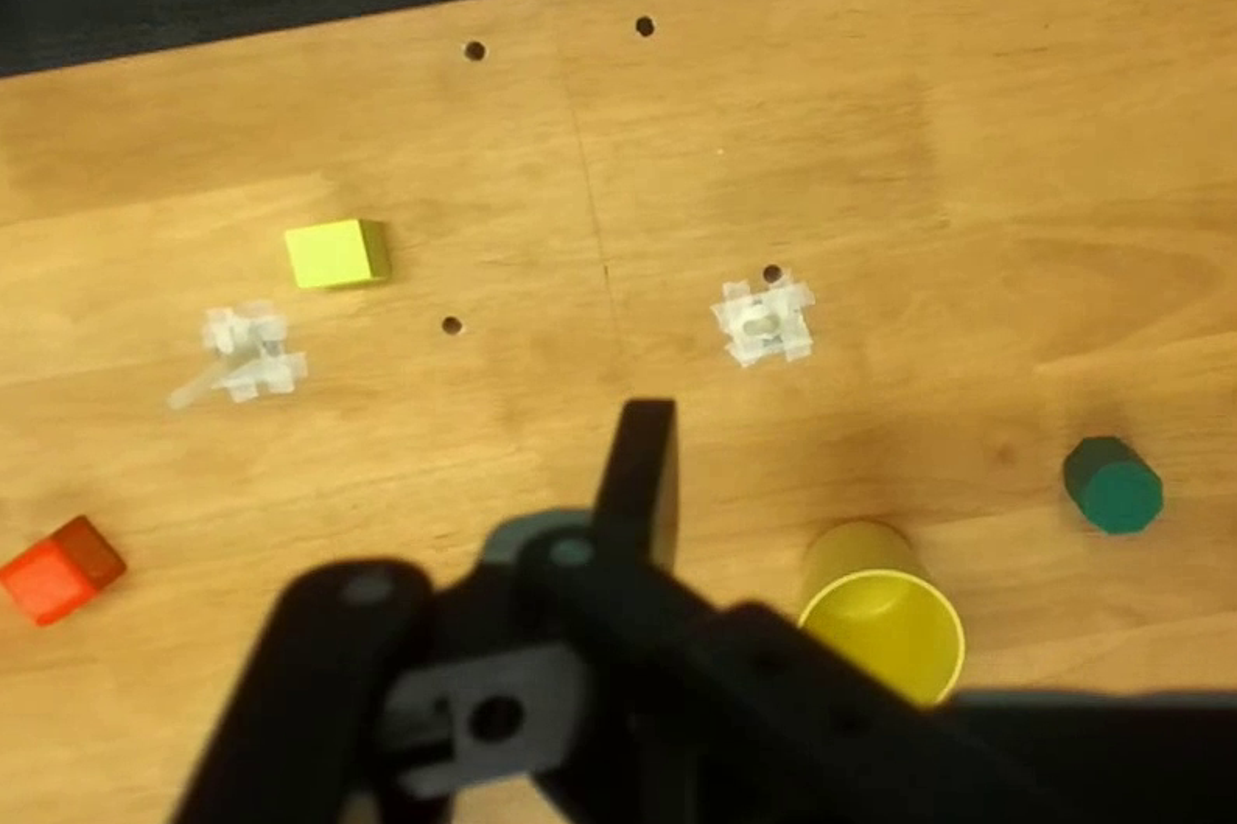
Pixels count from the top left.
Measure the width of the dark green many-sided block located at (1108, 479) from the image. Around 1.9 in, I'd say.
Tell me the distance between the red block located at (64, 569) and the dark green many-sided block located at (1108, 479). I'd say 19.9 in.
